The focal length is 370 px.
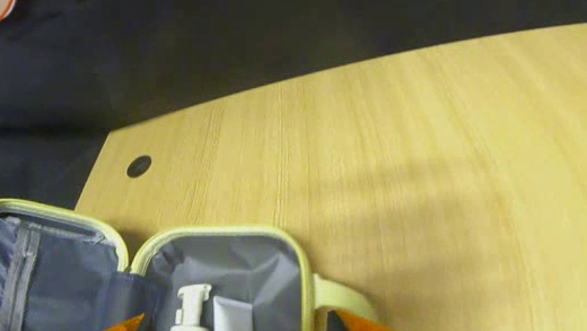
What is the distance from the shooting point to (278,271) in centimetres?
38.6

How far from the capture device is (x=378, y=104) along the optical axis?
54.7 centimetres

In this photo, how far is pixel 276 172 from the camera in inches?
20.53

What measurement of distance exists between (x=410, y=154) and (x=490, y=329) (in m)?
0.27

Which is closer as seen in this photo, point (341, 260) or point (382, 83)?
point (341, 260)

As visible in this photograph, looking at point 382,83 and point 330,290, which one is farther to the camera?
point 382,83

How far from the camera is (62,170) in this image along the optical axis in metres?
0.66

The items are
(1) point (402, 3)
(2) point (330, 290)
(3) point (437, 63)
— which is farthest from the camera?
(3) point (437, 63)

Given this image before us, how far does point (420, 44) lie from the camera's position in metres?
0.55

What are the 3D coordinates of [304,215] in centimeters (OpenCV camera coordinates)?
(1.5, 7.2, 46.1)

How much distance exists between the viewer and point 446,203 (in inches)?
16.19

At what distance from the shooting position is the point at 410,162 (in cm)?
46.5

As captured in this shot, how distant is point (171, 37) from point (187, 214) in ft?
0.99

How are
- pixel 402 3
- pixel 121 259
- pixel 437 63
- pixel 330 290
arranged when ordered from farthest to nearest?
pixel 437 63
pixel 402 3
pixel 121 259
pixel 330 290

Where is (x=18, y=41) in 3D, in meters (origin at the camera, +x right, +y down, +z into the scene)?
(-0.415, -0.225, 0.414)

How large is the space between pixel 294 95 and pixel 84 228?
415 millimetres

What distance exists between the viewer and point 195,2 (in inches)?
17.27

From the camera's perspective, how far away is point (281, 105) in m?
0.61

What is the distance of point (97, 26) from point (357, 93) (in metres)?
0.42

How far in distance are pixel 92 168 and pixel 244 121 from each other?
370mm

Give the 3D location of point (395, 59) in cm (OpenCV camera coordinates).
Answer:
(18.7, -20.9, 60.4)

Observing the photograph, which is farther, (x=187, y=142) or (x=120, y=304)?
(x=187, y=142)

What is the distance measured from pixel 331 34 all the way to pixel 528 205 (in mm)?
388
